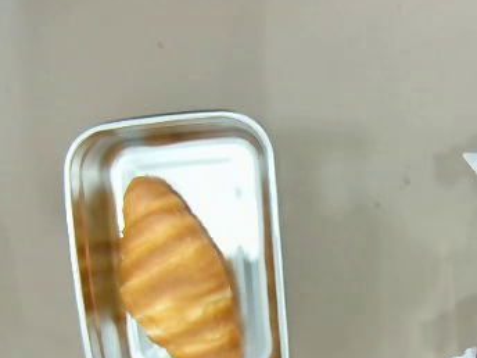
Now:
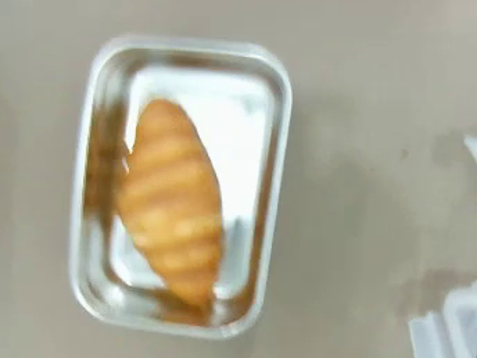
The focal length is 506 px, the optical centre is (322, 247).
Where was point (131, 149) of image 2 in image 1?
[122, 236]
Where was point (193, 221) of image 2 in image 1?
[201, 299]
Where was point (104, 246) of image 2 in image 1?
[122, 343]
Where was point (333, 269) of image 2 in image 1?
[358, 318]
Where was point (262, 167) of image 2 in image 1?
[261, 228]
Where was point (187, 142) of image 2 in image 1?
[178, 218]
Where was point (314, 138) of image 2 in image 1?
[308, 186]
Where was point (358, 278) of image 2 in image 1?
[386, 321]
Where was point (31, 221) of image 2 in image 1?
[41, 326]
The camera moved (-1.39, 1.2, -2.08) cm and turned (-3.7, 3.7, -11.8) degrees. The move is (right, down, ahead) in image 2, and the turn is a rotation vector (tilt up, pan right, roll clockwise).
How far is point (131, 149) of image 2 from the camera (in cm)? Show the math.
Match in image 1: (122, 236)
Lens distortion: too large to triangulate
Depth by eye ≈ 32.5 cm
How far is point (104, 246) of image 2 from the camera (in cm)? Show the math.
Match in image 1: (122, 343)
Lens distortion: too large to triangulate
Depth by eye ≈ 34.5 cm
